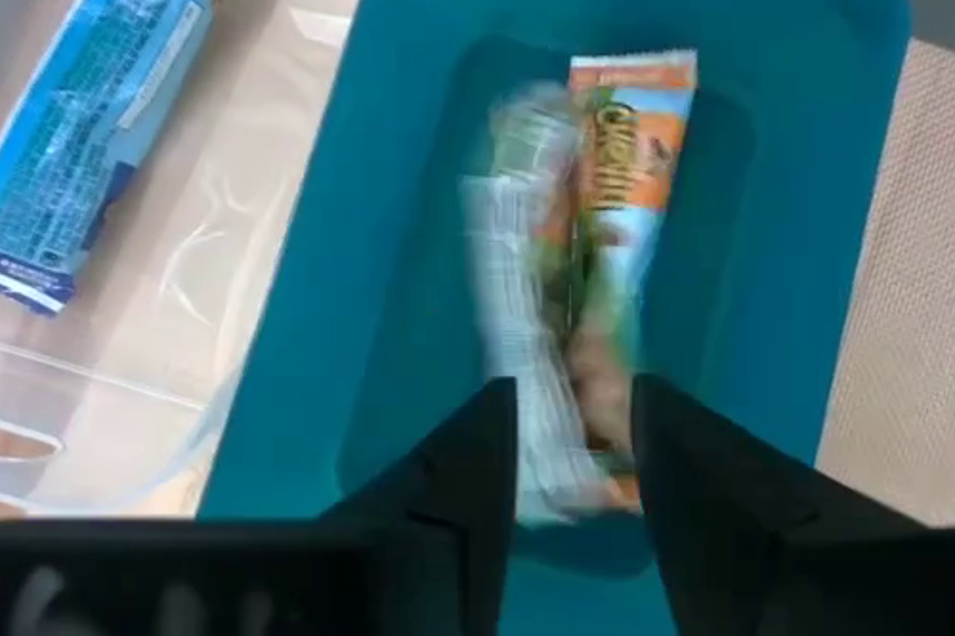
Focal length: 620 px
So is the teal tray at x=476, y=18 left of the fingers, or right of them?
Left
Find the depth of the teal tray at x=476, y=18. I need it in cm.
~19.2 centimeters
If I'm the end effector, what's the offset to the Chewy bar at x=86, y=121 from my fingertips? I need it in cm.
14.3 centimeters left, then 4.3 centimeters up, then 9.6 centimeters forward
How should the TCP move vertically in its camera image, up or down, to point straight at the teal tray at x=476, y=18?
Up
